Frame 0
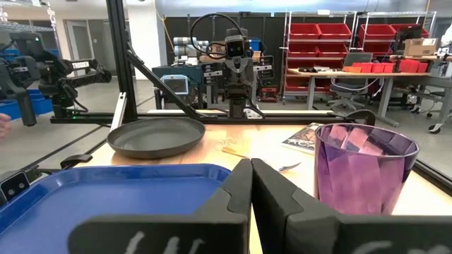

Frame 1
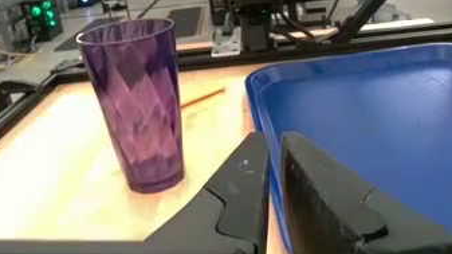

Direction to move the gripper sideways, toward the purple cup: left.
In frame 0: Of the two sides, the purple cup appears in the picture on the right.
